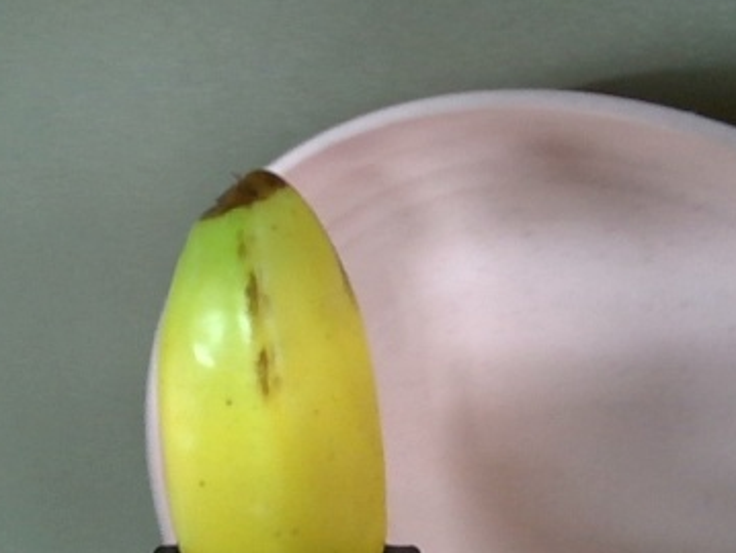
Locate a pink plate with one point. (663, 416)
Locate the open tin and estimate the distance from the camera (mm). I don't see an open tin.
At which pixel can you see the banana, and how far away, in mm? (279, 459), 122 mm
